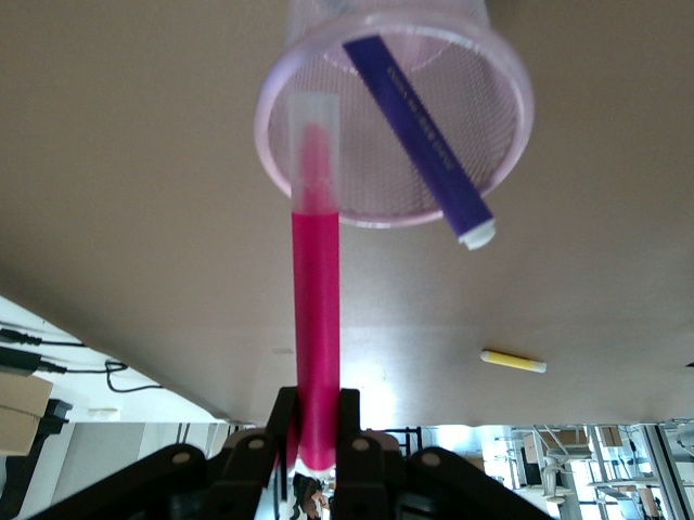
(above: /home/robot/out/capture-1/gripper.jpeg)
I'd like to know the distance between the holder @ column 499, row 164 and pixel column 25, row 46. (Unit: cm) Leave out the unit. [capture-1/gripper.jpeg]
23.6
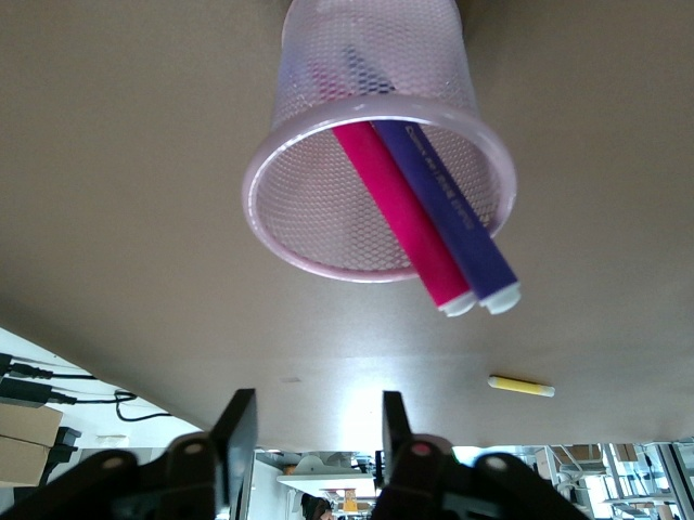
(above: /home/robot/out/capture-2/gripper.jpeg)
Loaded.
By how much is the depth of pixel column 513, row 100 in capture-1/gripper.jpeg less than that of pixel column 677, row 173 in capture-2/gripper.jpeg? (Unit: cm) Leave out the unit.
12.3
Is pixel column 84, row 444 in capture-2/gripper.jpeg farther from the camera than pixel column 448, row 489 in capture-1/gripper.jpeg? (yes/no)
yes
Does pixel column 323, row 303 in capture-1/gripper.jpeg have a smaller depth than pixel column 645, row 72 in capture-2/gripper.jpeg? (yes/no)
yes
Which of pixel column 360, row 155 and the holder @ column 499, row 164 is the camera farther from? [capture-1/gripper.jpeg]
pixel column 360, row 155
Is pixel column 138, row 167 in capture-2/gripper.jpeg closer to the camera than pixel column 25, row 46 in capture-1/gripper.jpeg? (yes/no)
no
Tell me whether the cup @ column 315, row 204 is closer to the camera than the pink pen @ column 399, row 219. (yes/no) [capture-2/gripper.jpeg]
no
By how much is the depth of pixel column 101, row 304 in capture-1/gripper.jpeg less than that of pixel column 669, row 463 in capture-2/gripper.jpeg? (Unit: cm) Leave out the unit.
71.6
